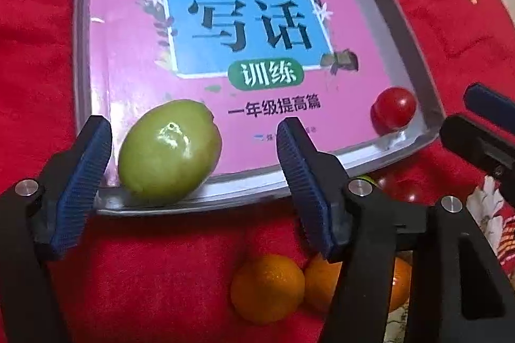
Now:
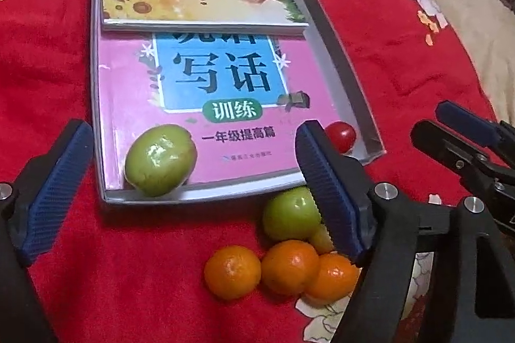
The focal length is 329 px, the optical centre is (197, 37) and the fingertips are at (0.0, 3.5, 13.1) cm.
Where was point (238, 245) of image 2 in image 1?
[275, 254]
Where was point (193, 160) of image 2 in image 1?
[214, 149]
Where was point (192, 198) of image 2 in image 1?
[214, 197]
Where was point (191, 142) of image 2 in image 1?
[211, 124]
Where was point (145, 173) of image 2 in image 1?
[148, 172]
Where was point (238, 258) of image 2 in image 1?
[275, 274]
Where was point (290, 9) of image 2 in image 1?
out of view
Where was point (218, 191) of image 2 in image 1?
[251, 182]
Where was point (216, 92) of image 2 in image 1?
[245, 50]
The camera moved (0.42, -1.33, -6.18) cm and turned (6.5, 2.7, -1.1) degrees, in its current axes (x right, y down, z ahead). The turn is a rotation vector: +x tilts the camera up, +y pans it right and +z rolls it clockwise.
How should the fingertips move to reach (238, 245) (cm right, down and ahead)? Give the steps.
Same point in image 1: (275, 254)
Lens distortion: large, but it has little effect on this depth
Without the rotation = (275, 254) rotated by (-6.5, -2.7, 1.1) degrees = (260, 311)
Disparity in y = 311 - 245 = 66 px
Pixels from centre = 311 - 37 = 274 px
Depth = (focal length * move down - pixels from centre * move ahead) / disparity = (329 * (-1.33) - 274 * (-6.18)) / 66 = (-437.57 - (-1693.32)) / 66 = 1255.75 / 66 = 19.0 cm
Right of the camera ≈ 2.8 cm
Down from the camera ≈ 14.1 cm
From the fingertips = (right, down, depth) - fingertips = (2.8, 14.1, 19.0) - (0.0, 3.5, 13.1) = (2.8, 10.6, 5.9) cm
Would the fingertips close on that exact spot? no
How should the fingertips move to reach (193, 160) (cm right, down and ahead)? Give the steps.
Same point in image 1: (214, 149)
Lens distortion: too large to triangulate
Depth ≈ 19.2 cm
Right of the camera ≈ -0.2 cm
Down from the camera ≈ 7.6 cm
From the fingertips = (right, down, depth) - fingertips = (-0.2, 7.6, 19.2) - (0.0, 3.5, 13.1) = (-0.2, 4.1, 6.1) cm
Would the fingertips close on that exact spot? no
